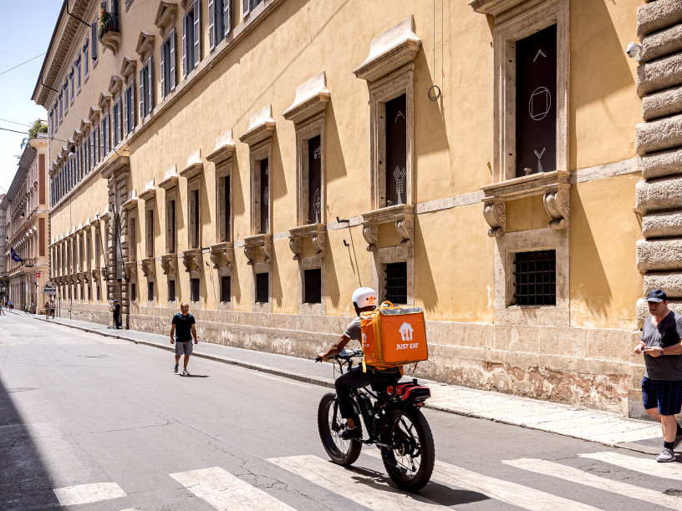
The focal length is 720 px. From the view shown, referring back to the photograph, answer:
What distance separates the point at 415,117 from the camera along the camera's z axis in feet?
49.4

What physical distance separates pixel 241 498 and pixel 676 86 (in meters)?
7.49

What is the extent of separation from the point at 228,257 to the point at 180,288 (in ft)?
21.4

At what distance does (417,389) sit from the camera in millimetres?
6213

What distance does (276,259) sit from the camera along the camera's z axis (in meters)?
22.1

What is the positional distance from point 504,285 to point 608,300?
93.1 inches

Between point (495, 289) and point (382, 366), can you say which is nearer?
point (382, 366)

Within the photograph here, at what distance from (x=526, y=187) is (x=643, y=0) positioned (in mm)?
3338

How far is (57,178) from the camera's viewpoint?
6793 cm

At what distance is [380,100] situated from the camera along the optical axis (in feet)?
53.9

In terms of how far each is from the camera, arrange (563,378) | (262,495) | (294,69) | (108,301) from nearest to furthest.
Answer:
1. (262,495)
2. (563,378)
3. (294,69)
4. (108,301)

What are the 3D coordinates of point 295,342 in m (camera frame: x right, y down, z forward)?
(-1.27, 2.45, 20.50)

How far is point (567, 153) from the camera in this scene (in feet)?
36.4

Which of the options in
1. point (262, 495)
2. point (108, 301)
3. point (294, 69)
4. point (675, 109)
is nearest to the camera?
point (262, 495)

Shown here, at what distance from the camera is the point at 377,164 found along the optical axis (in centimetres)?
1651

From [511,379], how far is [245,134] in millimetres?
14410

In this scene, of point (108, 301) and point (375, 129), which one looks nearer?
point (375, 129)

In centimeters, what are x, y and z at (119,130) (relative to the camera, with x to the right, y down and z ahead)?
(-1301, -736, 4340)

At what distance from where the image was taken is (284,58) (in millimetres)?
21503

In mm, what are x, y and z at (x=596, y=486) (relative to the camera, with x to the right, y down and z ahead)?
(2245, 2034, 6236)

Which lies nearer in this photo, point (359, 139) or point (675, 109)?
point (675, 109)

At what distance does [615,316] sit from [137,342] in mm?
23477

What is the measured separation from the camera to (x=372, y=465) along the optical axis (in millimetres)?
7325
